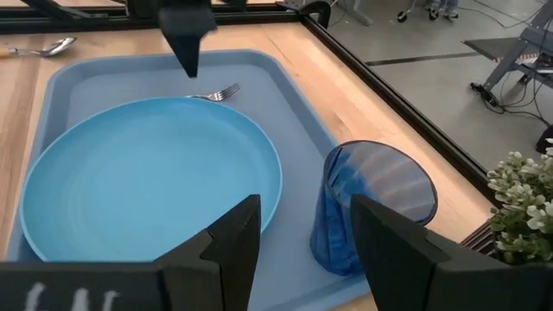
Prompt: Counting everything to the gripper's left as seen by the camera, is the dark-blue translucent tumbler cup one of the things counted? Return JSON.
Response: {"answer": "no"}

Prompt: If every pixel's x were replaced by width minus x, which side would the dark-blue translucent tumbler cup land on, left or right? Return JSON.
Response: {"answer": "left"}

